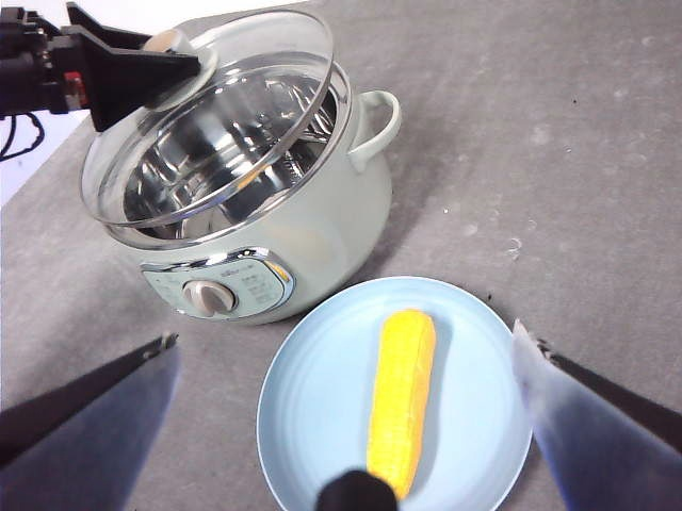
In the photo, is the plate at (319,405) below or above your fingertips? below
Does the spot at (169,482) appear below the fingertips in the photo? yes
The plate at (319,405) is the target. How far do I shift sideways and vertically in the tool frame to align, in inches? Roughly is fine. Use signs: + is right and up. -1, -7
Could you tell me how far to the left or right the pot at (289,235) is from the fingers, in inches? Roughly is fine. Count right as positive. -2
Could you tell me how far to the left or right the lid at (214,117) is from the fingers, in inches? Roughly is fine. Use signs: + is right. -5
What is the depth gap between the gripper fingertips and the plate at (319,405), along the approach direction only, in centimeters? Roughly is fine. 19
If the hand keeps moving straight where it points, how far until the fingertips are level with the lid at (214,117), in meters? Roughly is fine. 0.38
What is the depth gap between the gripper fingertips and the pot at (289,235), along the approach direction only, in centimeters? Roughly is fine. 22
